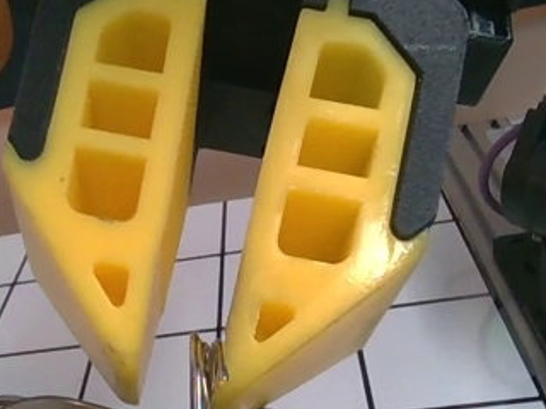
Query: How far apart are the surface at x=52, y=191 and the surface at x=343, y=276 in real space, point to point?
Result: Around 4.4 cm.
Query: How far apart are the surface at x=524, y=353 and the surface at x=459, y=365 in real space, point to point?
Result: Around 4.2 cm.
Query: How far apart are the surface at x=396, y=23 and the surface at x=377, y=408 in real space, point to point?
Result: Around 35.5 cm.
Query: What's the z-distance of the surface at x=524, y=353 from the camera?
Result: It's about 45.0 cm away.
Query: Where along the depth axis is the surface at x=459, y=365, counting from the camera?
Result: About 44.7 cm from the camera.
